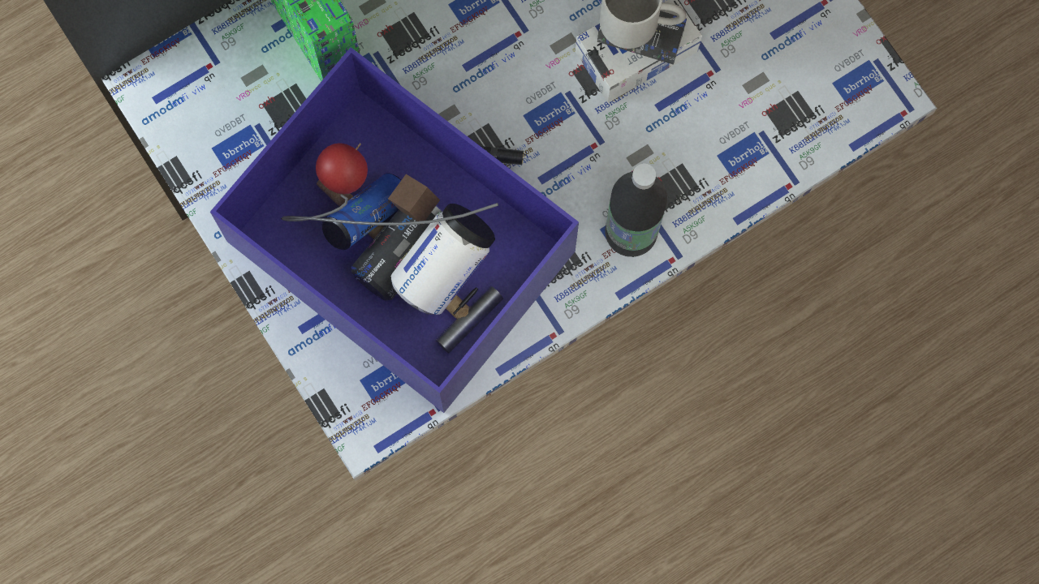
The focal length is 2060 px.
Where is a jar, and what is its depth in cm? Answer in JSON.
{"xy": [442, 260], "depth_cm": 279.4}
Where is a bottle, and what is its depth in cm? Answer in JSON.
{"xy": [635, 212], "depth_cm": 275.1}
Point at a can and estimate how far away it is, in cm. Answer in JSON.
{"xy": [362, 210], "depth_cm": 287.6}
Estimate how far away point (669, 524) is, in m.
3.69
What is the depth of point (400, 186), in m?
2.86
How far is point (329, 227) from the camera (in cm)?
286.8
